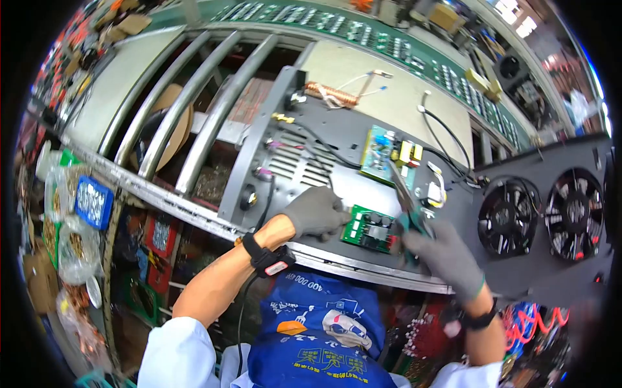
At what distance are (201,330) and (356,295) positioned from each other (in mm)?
373

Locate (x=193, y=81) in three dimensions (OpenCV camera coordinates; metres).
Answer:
(-0.363, -0.343, 0.430)

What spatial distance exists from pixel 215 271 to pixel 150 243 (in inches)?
25.75

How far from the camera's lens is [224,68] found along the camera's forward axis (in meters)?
1.271

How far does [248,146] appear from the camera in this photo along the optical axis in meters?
0.307

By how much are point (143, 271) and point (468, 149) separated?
52.17 inches

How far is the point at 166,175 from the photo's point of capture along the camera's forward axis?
123.7cm

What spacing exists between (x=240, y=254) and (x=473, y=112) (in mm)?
888

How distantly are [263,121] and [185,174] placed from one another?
240 millimetres

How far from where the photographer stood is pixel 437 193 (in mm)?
380

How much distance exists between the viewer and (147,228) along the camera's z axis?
59.5 cm

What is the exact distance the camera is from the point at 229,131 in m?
0.642

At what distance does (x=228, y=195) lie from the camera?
0.299 meters

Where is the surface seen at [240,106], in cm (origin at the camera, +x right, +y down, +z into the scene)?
(-37.5, -45.2, 85.5)

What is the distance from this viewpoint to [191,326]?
0.206 m

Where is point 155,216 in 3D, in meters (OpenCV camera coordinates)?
(-0.671, 0.079, 0.626)

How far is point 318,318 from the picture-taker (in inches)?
15.72

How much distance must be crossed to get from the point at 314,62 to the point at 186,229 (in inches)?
31.79
